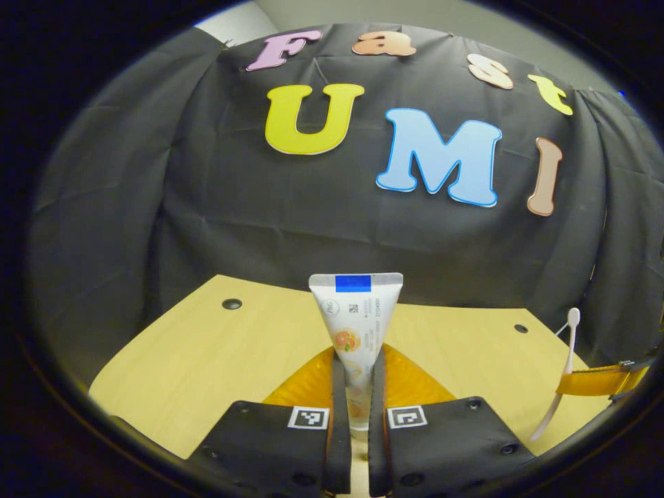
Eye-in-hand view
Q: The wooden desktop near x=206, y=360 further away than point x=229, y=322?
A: no
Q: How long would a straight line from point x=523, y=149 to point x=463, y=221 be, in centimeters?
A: 39.5 centimeters
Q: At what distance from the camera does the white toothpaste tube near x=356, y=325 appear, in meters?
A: 0.099 meters
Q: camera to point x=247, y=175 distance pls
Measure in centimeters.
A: 65.2 centimeters
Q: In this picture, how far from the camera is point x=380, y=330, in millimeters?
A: 100 millimeters
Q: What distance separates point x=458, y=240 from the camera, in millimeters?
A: 602 millimeters
